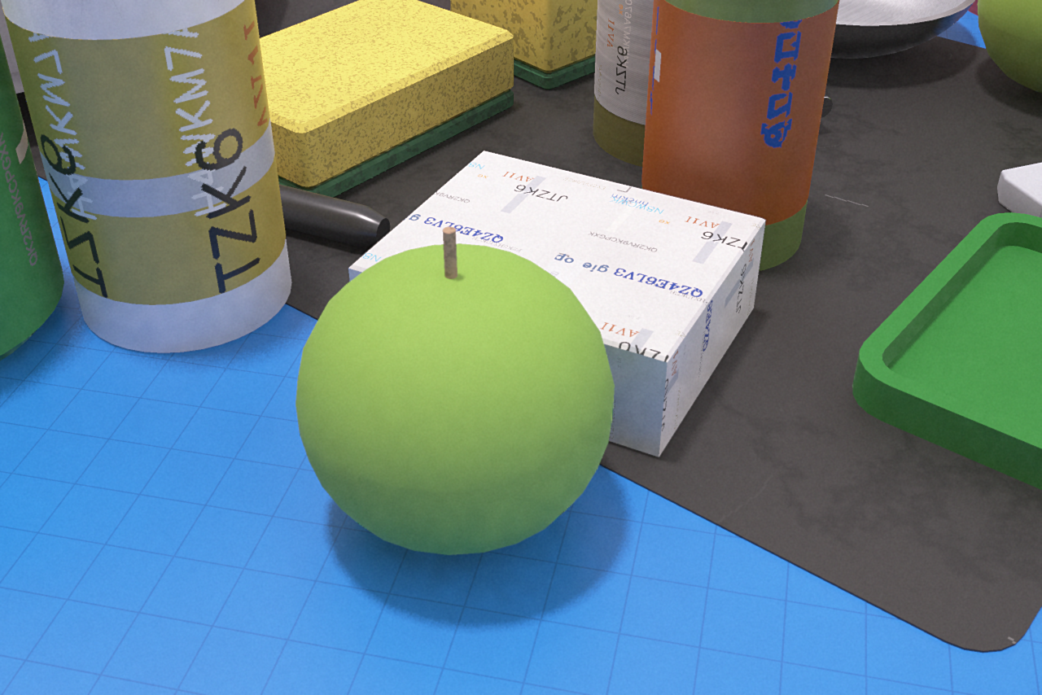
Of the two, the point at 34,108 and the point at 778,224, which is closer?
the point at 34,108

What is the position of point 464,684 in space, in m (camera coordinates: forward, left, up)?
(0.232, 0.011, -0.064)

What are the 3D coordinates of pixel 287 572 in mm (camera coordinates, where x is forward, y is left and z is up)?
(255, 49, -47)

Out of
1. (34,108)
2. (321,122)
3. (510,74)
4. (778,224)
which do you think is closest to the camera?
(34,108)

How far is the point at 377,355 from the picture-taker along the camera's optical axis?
225 mm

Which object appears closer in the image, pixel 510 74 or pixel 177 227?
pixel 177 227

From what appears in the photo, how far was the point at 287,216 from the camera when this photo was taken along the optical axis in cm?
35.7

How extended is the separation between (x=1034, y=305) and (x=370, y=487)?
19.6 centimetres

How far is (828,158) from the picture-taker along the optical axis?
40.1 cm

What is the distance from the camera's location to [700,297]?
284mm

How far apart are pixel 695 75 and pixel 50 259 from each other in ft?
0.57

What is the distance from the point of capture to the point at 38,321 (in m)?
0.32

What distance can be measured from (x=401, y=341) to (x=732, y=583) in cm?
8.7

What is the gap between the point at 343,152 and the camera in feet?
1.23

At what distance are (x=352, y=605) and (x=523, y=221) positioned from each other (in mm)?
111

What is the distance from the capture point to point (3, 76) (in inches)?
11.45

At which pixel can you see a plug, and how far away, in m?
(332, 217), 0.351 m

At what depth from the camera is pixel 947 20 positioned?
44.0 cm
